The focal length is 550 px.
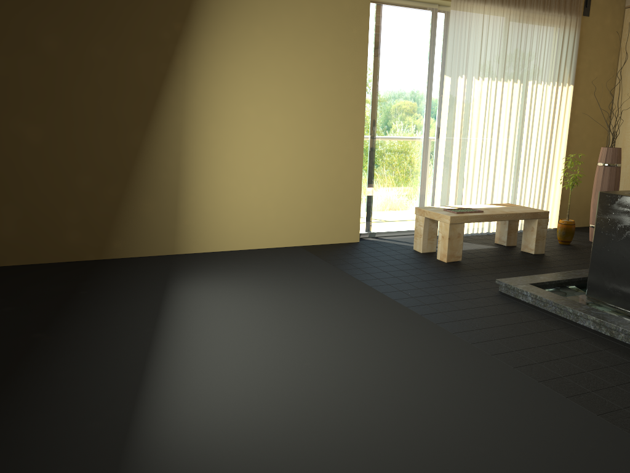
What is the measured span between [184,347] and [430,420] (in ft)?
4.21

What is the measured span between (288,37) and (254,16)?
0.34m

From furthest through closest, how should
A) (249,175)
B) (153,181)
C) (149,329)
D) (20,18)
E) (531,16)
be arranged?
(531,16) → (249,175) → (153,181) → (20,18) → (149,329)

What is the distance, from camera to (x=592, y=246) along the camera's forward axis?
3583 mm

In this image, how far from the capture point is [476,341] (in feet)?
9.64

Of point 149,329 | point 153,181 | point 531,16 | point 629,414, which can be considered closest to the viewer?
point 629,414

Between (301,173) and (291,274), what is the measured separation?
1180mm

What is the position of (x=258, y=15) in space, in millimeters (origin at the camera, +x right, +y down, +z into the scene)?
(-473, -1770, 4535)

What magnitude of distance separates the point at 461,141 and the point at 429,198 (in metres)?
0.67

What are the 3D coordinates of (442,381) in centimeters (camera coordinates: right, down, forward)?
(58, 69, 247)

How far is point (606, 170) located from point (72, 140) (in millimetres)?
4962

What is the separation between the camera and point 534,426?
6.94ft

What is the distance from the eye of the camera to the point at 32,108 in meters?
4.00

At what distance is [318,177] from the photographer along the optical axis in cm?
503

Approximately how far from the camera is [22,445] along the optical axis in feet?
6.22

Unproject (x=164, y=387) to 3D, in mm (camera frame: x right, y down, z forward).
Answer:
(-645, 681, 2339)

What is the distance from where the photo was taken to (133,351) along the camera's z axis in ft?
8.80

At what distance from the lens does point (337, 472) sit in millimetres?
1801

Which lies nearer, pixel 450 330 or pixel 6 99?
pixel 450 330

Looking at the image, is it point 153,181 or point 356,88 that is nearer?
point 153,181

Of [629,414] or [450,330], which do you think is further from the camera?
[450,330]

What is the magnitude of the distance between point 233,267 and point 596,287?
2580 mm

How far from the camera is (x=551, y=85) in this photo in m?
5.92
